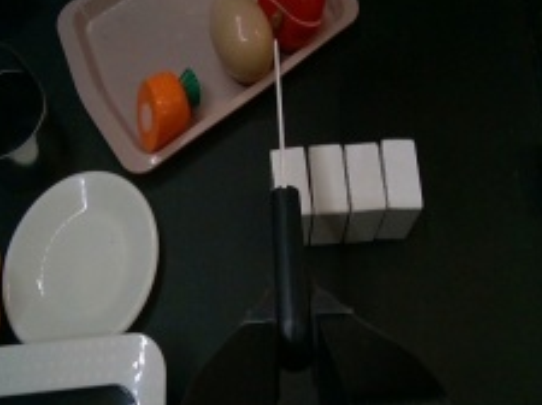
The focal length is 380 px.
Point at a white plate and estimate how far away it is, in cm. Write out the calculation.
Position in the image: (80, 261)
Endpoints: (5, 262), (158, 247)
Apparent size = √((158 − 5)² + (262 − 247)²) = 154 px
Real size ≈ 10.6 cm
Distance = focal length × real size / apparent size = 380 × 10.6 / 154 = 26.2 cm
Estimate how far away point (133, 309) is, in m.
0.248
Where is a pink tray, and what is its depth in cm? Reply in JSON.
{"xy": [152, 15], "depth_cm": 33.6}
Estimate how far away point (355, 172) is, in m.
0.252
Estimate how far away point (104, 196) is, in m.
0.274
